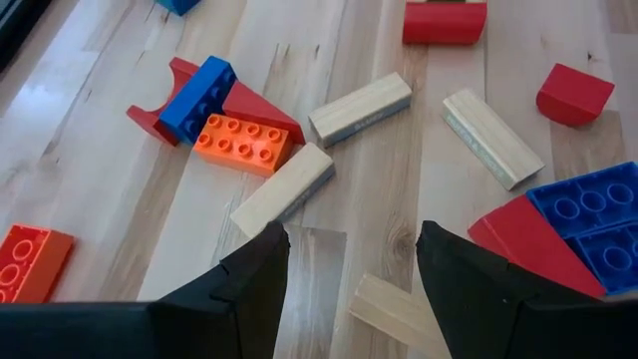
Printed on a clear overhead transparency and flipped over, which side of the orange block near (x=246, y=146) would the small red block near (x=574, y=94) show up on, left or right?

left

If the orange block near (x=246, y=146) were spun around to face directly toward the small red block near (x=574, y=94), which side of the picture would it be facing, right or left?

right

